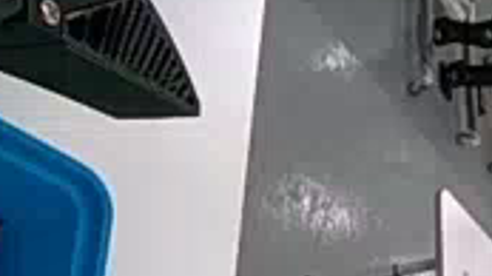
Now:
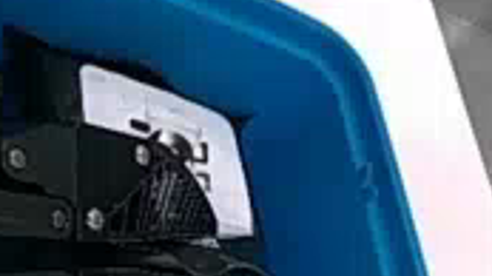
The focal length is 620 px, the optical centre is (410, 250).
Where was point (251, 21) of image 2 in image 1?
[22, 154]
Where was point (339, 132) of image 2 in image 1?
[69, 249]
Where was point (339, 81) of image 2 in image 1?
[86, 209]
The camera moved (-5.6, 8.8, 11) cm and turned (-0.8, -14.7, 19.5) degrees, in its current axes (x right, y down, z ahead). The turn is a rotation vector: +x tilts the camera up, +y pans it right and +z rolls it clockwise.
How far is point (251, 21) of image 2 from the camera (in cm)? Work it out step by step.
Match in image 1: (22, 154)
Lens distortion: small
Corrected for the turn = (22, 154) rotated by (0.8, 14.7, -19.5) degrees = (204, 252)
Shift in y = 252 − 21 = 231 px
Pixels from centre = 252 − 250 = 2 px
Depth = (focal length × move down − pixels from centre × move ahead) ÷ shift = (620 × 8.8 − 2 × 11) ÷ 231 = (5456 − 22) ÷ 231 = 5434 ÷ 231 = 23.5 cm
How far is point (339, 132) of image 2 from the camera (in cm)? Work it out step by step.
Match in image 1: (69, 249)
Lens distortion: small
Corrected for the turn = (69, 249) rotated by (0.8, 14.7, -19.5) degrees = (267, 319)
Shift in y = 319 − 132 = 187 px
Pixels from centre = 319 − 250 = 69 px
Depth = (focal length × move down − pixels from centre × move ahead) ÷ shift = (620 × 8.8 − 69 × 11) ÷ 187 = (5456 − 759) ÷ 187 = 4697 ÷ 187 = 25.1 cm
